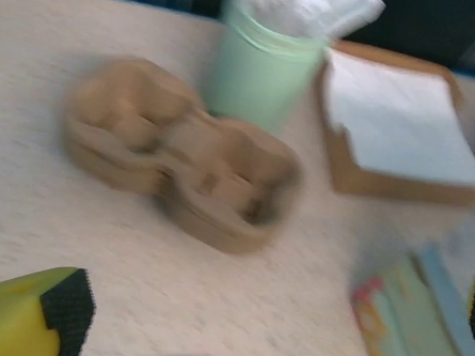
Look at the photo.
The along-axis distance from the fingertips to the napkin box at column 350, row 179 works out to 0.320 m.
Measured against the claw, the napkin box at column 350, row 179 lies right.
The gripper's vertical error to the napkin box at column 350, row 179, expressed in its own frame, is 0.174 m down.
